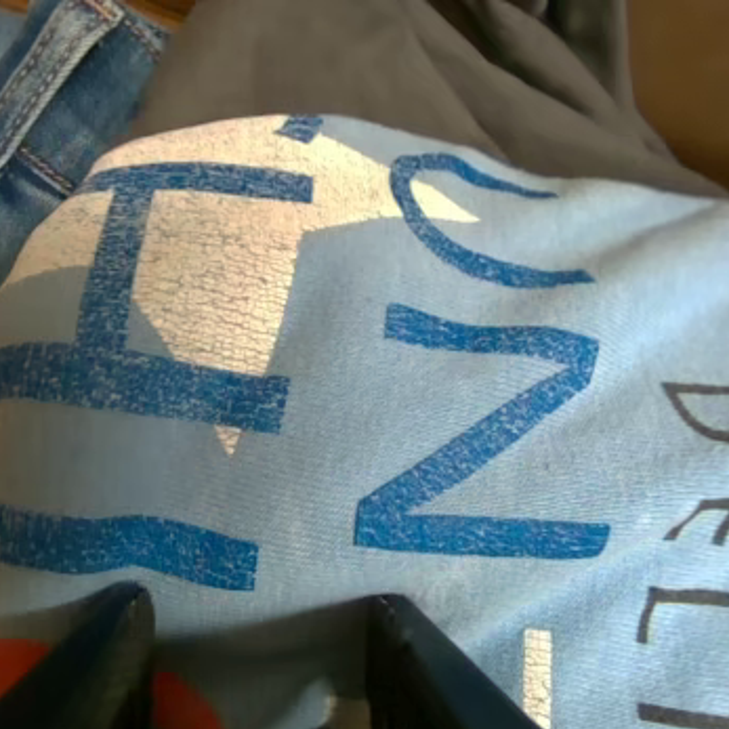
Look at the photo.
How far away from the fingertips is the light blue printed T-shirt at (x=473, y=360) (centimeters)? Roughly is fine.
5 centimeters
